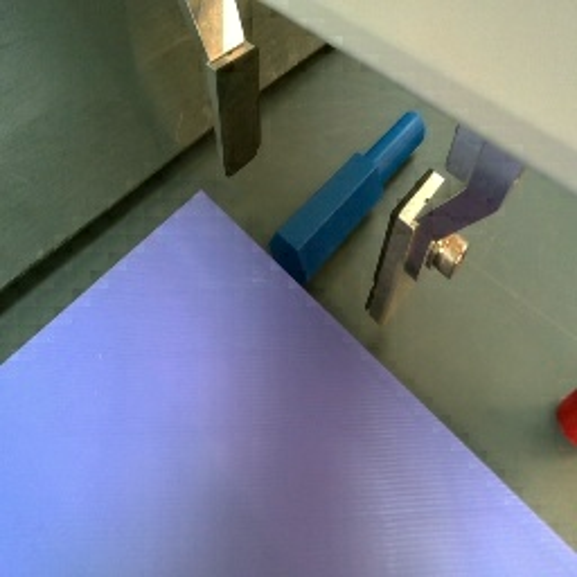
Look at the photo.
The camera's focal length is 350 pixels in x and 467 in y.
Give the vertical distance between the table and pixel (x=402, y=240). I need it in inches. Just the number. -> 1.8
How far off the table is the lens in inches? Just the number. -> 4.9
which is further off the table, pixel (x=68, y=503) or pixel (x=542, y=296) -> pixel (x=68, y=503)
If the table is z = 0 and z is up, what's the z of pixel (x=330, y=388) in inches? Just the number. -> 2.1
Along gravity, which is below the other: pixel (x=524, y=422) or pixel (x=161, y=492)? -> pixel (x=524, y=422)
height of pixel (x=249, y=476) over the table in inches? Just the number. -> 2.1
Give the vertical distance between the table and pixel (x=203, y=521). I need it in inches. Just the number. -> 2.1
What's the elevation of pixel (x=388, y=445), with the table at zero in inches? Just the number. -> 2.1
